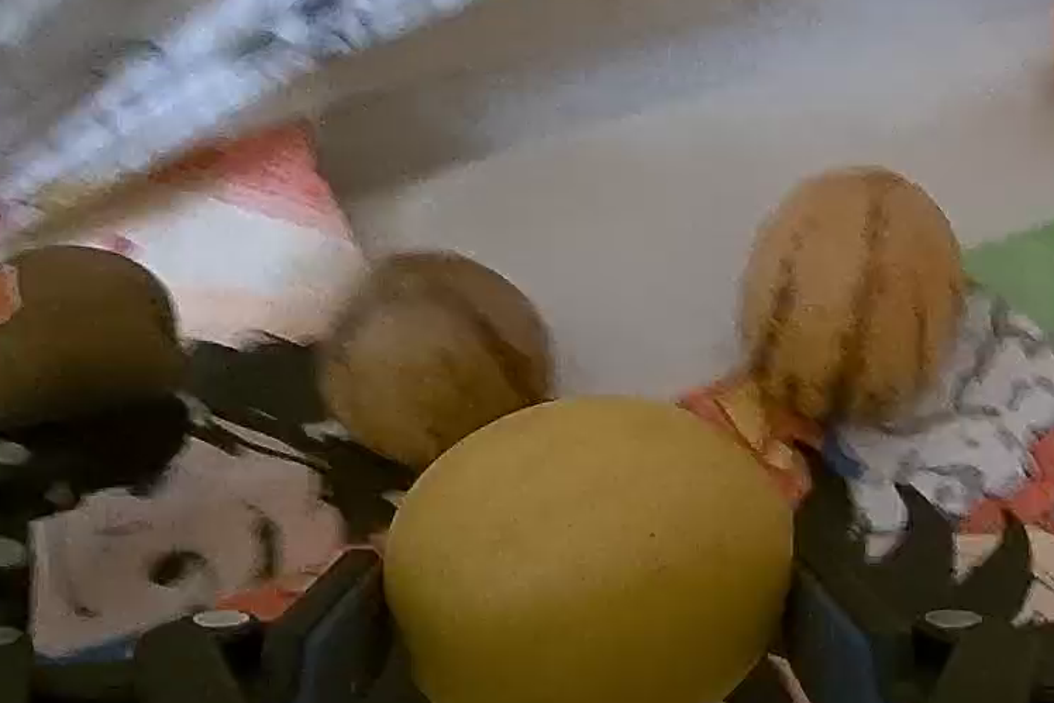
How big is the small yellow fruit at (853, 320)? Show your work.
Real size ≈ 5.2 cm
Edge pixels: (853, 169), (853, 416)
Apparent size = 416 - 169 = 247 px
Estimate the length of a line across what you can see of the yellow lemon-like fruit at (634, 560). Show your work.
Real size ≈ 5.1 cm
Edge pixels: (404, 643), (786, 506)
Apparent size = √((786 - 404)² + (643 - 506)²) = 406 px
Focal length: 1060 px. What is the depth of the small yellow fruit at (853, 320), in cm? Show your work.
Distance from the camera = focal length · real size / apparent size = 1060 · 5.2 / 247 = 22.3 cm
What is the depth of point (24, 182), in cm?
24.1
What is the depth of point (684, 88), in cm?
32.1
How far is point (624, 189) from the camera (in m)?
0.30
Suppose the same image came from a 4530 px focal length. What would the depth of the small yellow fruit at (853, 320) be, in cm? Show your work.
Distance from the camera = focal length · real size / apparent size = 4530 · 5.2 / 247 = 95.4 cm
